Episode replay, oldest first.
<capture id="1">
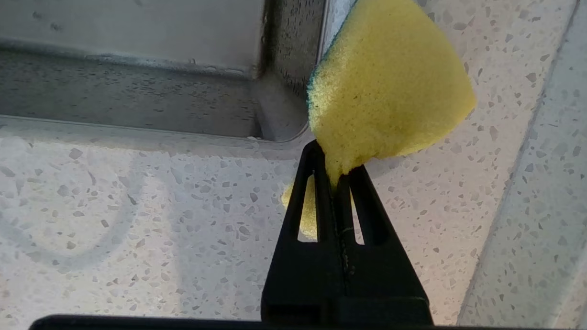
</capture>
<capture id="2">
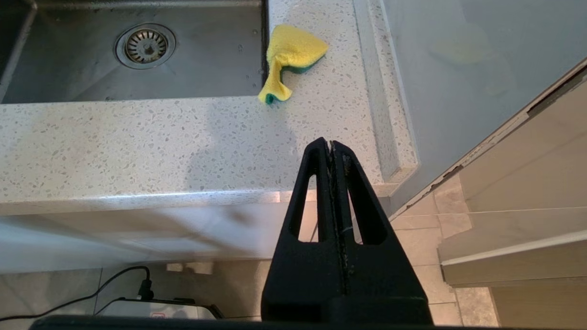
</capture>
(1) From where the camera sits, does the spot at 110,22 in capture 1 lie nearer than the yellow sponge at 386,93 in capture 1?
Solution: no
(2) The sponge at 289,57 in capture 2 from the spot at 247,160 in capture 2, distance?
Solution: Close to 12 centimeters.
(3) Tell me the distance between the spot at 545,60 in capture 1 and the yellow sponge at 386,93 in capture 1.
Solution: I get 9 centimeters.
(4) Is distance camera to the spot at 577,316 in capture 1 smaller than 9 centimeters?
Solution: no
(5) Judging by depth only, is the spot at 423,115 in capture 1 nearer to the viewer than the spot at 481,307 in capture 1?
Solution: yes
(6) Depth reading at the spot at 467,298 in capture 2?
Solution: The camera is 86 centimeters from the spot at 467,298 in capture 2.
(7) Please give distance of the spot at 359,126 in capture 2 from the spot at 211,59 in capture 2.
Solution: I get 41 centimeters.
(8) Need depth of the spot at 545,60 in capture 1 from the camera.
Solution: Depth: 14 centimeters.
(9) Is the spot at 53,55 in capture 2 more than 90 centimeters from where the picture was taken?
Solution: no
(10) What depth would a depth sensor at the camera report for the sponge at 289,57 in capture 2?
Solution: The depth is 32 centimeters.
